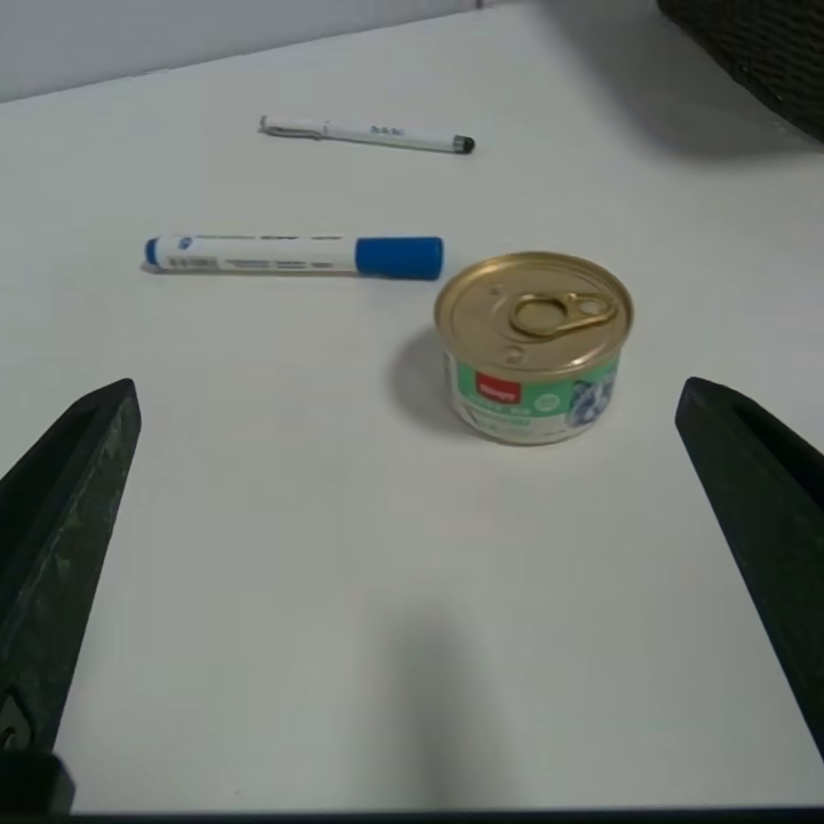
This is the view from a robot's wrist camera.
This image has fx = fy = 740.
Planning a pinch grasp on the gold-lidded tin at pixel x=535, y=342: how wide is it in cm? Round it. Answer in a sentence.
Measured across, the gold-lidded tin at pixel x=535, y=342 comes to 6 centimeters.
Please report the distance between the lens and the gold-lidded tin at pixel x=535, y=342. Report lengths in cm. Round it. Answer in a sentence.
Measured from the camera, the gold-lidded tin at pixel x=535, y=342 is 24 centimeters away.
